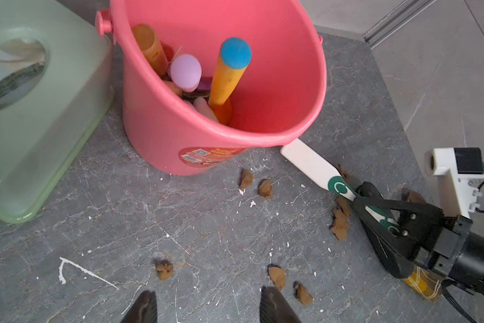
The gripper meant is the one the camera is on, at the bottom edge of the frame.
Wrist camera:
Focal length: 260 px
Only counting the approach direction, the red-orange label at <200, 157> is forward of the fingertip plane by 0.169 meters.
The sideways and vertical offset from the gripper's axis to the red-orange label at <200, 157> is 0.008 meters to the left and 0.023 meters down.
